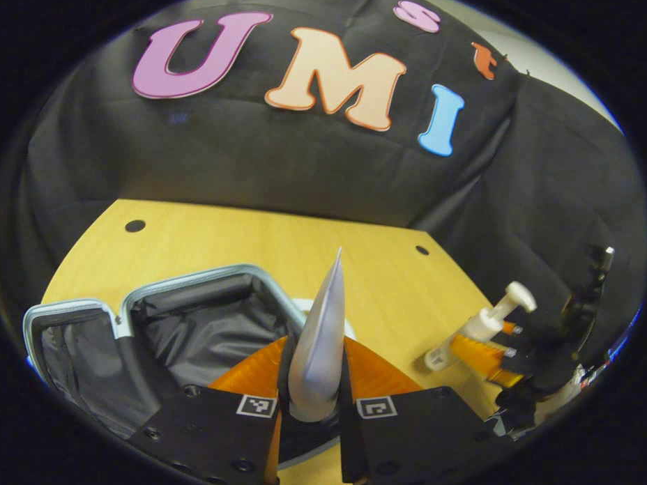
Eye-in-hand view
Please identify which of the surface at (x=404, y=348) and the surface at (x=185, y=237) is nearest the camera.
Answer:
The surface at (x=404, y=348).
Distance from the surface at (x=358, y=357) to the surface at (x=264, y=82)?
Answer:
54.7cm.
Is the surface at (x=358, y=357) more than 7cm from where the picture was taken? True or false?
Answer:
True.
